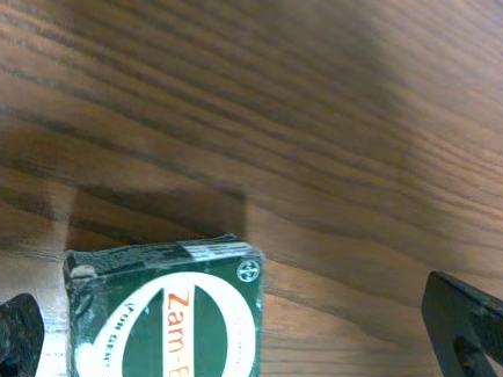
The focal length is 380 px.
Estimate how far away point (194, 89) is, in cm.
14.0
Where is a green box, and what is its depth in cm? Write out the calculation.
Pixel: (167, 297)
Endpoints: (70, 312), (261, 312)
Span in the image = 261 - 70 = 191 px
Physical span ≈ 5.7 cm
Distance = focal length × physical span / span in the image = 380 × 5.7 / 191 = 11.3 cm
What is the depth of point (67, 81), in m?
0.12
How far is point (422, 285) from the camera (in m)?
0.20
